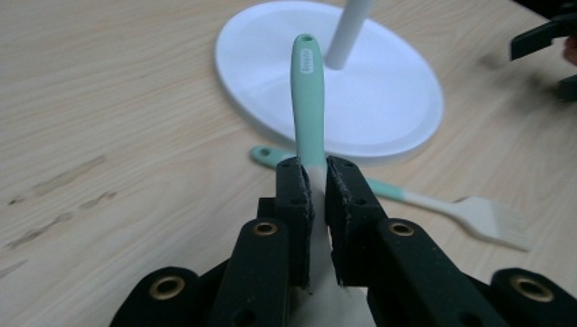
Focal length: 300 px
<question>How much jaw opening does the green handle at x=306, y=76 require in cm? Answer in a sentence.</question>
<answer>I'd say 1.1 centimeters.</answer>
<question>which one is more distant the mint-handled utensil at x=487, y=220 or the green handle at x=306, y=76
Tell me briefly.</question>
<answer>The mint-handled utensil.</answer>
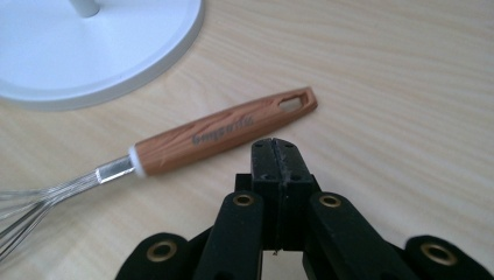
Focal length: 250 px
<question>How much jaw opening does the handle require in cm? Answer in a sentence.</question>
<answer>I'd say 2.2 centimeters.</answer>
